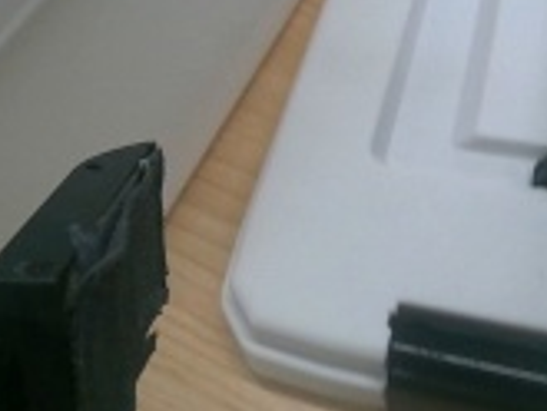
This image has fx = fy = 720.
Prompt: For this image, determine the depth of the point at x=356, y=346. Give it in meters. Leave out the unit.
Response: 0.199

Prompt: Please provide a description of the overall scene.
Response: A white plastic object with raised edges and a dark fitting lies on a light wooden surface. A dark, worn-looking piece with ragged edges appears at the lower left, and a plain pale surface fills the upper left. The image is somewhat blurry.

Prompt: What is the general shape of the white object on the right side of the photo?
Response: Rectangular, with an angled corner

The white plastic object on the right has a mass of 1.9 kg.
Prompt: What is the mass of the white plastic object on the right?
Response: 1.9 kg

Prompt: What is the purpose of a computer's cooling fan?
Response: A cooling fan moves air through the computer to carry heat away from its components.

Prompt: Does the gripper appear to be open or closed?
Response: The gripper appears to be open, as there is a clear gap between the dark finger on the left and the dark part at the lower right.

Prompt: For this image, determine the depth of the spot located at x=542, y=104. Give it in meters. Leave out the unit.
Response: 0.227

